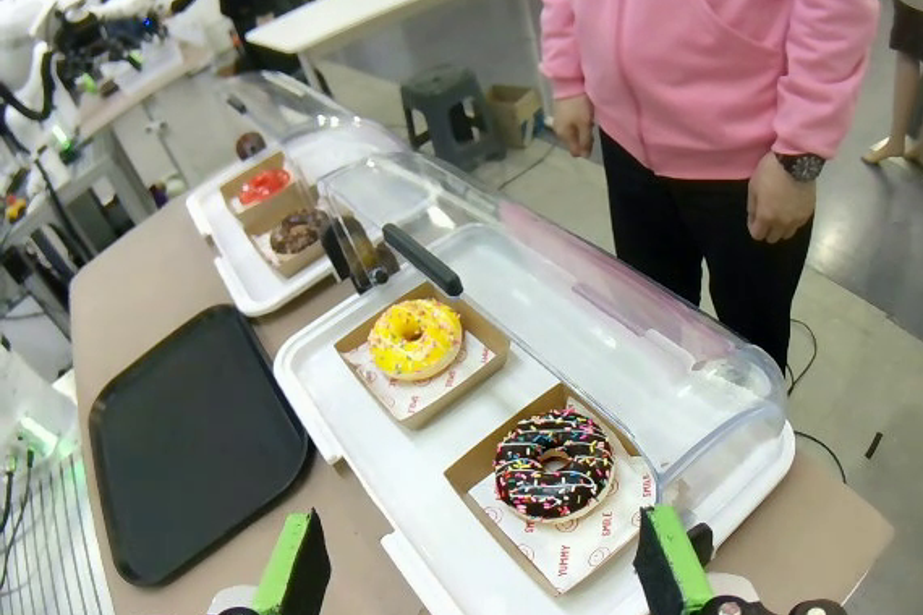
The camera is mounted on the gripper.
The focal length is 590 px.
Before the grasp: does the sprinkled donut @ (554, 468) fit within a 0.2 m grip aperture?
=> Yes.
